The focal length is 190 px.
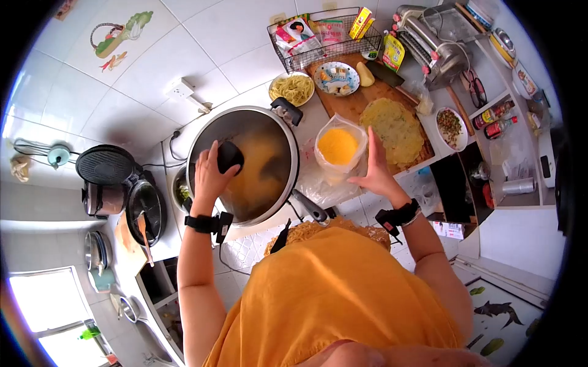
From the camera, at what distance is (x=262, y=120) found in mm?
673

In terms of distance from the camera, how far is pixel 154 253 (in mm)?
788

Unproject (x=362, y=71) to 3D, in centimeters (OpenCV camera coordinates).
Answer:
(31.3, -46.4, 58.9)

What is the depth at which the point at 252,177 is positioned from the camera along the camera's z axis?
1.806ft

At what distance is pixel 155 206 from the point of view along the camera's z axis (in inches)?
29.86

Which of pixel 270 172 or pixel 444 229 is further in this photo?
pixel 444 229

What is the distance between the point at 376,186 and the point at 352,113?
0.394 metres

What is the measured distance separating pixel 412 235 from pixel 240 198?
466 millimetres

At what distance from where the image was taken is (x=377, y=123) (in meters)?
0.598

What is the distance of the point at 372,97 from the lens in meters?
0.616

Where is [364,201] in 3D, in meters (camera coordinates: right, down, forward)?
(0.597, 0.094, 1.298)

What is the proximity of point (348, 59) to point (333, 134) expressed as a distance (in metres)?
0.470

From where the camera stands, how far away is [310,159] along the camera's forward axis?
577 millimetres

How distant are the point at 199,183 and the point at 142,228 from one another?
0.671m

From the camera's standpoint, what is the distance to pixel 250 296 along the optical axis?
9.82 inches

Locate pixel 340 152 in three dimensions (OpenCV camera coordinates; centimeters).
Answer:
(15.9, -10.2, 50.3)

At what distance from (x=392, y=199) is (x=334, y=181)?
25.7 cm

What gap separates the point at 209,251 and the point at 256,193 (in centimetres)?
24.3

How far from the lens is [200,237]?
34.7 cm
